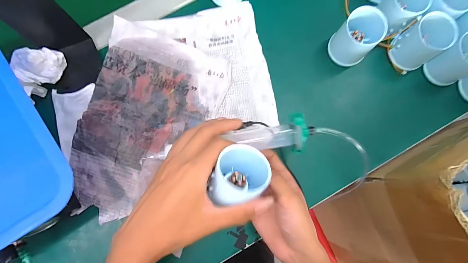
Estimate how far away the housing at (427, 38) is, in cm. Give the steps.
Edge pixels: (391, 62), (454, 20)
True span ≈ 10.7 cm
Apparent span = sqrt((454 - 391)^2 + (62 - 20)^2) = 76 px
Focal length ≈ 230 px
Distance from the camera = focal length * true span / apparent span = 230 * 10.7 / 76 = 32.4 cm
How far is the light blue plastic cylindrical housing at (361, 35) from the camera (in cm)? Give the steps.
Edge pixels: (331, 60), (381, 11)
True span ≈ 9.7 cm
Apparent span = sqrt((381 - 331)^2 + (60 - 11)^2) = 70 px
Distance from the camera = focal length * true span / apparent span = 230 * 9.7 / 70 = 31.9 cm
